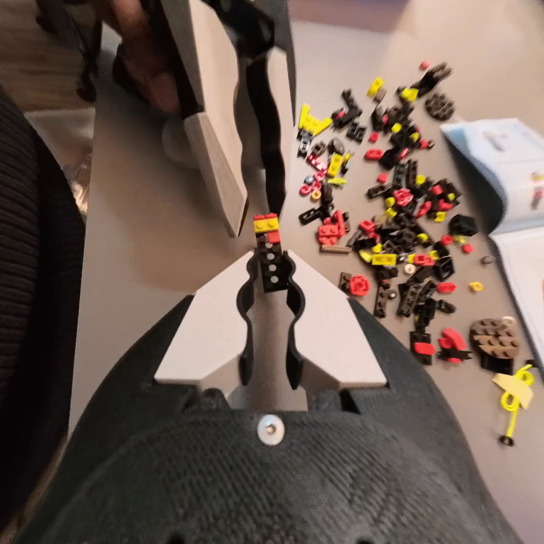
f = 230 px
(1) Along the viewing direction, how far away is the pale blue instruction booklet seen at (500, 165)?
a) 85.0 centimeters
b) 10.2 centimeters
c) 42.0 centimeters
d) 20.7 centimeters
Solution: d) 20.7 centimeters
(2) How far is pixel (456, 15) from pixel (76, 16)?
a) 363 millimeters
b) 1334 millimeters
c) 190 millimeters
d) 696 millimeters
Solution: b) 1334 millimeters
